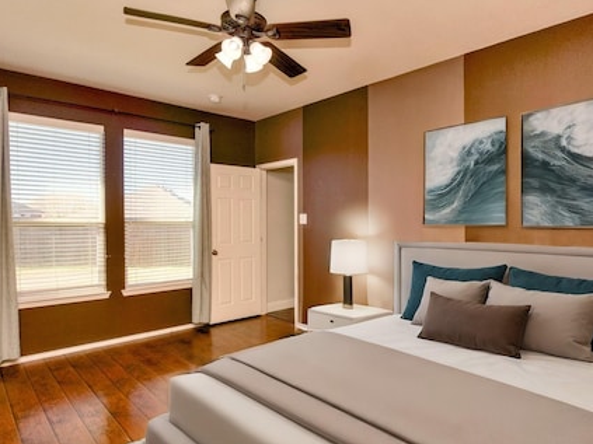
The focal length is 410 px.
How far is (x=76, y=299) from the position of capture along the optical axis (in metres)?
4.25

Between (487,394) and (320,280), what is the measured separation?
3139 millimetres

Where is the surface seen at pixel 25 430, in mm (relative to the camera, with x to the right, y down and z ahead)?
(-1686, 1313, 2691)

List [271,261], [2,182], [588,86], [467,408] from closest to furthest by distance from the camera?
[467,408] < [588,86] < [2,182] < [271,261]

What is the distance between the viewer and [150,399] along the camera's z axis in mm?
3087

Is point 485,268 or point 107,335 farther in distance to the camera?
point 107,335

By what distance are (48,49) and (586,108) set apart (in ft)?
13.3

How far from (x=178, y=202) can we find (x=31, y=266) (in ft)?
5.22

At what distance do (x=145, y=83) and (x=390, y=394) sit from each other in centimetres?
380

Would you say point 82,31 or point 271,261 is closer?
point 82,31

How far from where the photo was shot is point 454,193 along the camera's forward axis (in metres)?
3.39

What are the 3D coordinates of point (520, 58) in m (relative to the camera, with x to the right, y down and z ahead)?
(1.67, -1.22, 2.99)

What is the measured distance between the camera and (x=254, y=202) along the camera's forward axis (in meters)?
5.58

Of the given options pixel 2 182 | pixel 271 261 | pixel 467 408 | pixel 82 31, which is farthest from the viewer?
pixel 271 261

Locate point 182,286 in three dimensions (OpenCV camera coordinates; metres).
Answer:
(-1.33, 0.77, 4.98)

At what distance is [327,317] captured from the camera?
12.4ft

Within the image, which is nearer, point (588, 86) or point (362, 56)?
point (588, 86)

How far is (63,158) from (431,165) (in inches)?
138

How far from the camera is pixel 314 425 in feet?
4.88

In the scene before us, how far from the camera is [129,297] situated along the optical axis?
15.1 feet

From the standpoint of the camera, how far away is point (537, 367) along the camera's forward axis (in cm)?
198

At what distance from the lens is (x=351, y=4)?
8.69 feet

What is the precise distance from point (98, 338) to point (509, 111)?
439cm
